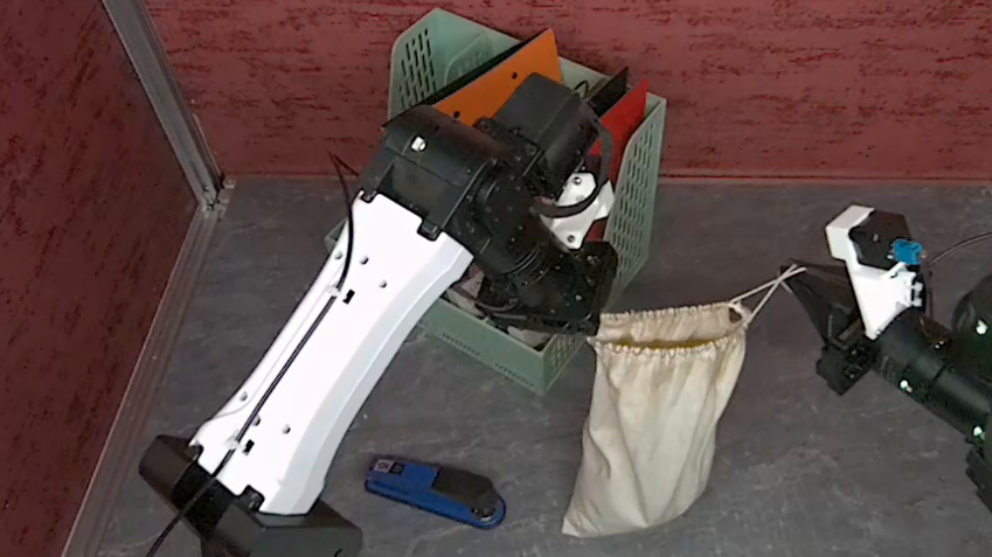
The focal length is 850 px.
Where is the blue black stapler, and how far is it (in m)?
(476, 499), 0.889 m
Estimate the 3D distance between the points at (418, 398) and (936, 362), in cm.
61.4
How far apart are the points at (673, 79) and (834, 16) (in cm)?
21.6
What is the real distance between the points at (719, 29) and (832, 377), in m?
0.573
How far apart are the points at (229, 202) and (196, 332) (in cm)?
23.4
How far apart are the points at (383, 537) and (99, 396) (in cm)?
40.6
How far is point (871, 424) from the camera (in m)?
0.993
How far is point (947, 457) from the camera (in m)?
0.968
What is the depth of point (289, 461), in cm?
45.5
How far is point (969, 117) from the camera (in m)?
1.194
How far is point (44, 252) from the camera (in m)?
0.898
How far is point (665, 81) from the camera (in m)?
1.132
